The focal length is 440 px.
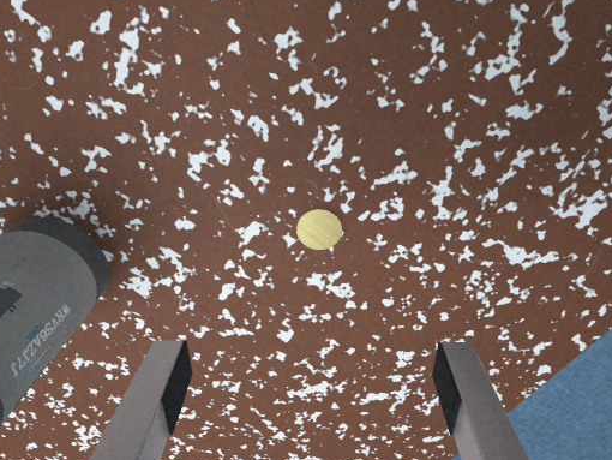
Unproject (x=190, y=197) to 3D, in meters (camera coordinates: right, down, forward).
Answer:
(-0.055, -0.015, 0.214)

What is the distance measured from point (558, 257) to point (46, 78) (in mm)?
252

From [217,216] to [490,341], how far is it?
0.167 meters

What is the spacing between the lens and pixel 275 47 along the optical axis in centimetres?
18.2

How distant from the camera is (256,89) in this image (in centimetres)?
19.0

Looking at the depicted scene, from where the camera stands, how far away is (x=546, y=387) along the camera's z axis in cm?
142.6

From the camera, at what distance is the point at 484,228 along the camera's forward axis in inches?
8.44

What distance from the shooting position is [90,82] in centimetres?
19.2

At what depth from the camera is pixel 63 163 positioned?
0.688ft

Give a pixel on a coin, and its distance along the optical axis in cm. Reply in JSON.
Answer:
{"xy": [319, 228], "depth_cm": 21.6}

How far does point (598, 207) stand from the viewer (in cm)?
20.6

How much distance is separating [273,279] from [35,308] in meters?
0.105

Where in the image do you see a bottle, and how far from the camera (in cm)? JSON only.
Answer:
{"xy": [10, 324], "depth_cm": 16.8}

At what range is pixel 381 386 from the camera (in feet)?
0.872

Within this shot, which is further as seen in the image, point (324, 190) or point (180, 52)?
point (324, 190)

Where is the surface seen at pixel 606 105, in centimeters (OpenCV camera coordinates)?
(12.9, -5.4, 18.5)

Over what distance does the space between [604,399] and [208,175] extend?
173.6 centimetres
